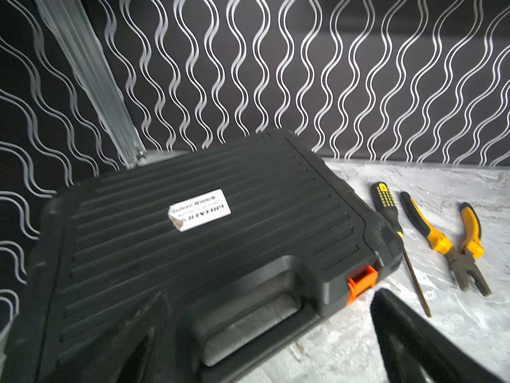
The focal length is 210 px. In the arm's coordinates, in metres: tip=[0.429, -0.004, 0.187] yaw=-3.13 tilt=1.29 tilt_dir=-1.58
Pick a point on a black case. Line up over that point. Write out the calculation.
Black case: at (202, 259)
Going straight down, the gripper lands at: (263, 362)
Error right in the picture ~ -0.062 m
Error up in the picture ~ 0.071 m
Picture right, in the arm's axes = (cos(yaw), sin(yaw)) = (cos(-3.13), sin(-3.13)) = (-1.000, -0.012)
Picture up, in the arm's axes = (-sin(yaw), cos(yaw)) = (0.012, -1.000)
Move = error right * picture right + error up * picture up = -0.062 * (-1.000, -0.012) + 0.071 * (0.012, -1.000) = (0.063, -0.070) m
New position = tip + move = (0.429, -0.004) + (0.063, -0.070) = (0.492, -0.074) m
Distance to move = sqrt(0.063**2 + (-0.070)**2) = 0.094 m
Lined up to begin with (within 0.02 m)? 0.094 >= 0.02, so no
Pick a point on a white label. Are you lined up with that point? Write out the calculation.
White label: at (199, 209)
Going straight down, the gripper lands at: (263, 362)
Error right in the picture ~ -0.080 m
Error up in the picture ~ 0.128 m
Picture right, in the arm's axes = (cos(yaw), sin(yaw)) = (cos(-3.13), sin(-3.13)) = (-1.000, -0.012)
Picture up, in the arm's axes = (-sin(yaw), cos(yaw)) = (0.012, -1.000)
Move = error right * picture right + error up * picture up = -0.080 * (-1.000, -0.012) + 0.128 * (0.012, -1.000) = (0.082, -0.127) m
New position = tip + move = (0.429, -0.004) + (0.082, -0.127) = (0.511, -0.131) m
Distance to move = sqrt(0.082**2 + (-0.127)**2) = 0.151 m
Lined up (within 0.02 m)? 0.151 >= 0.02, so no
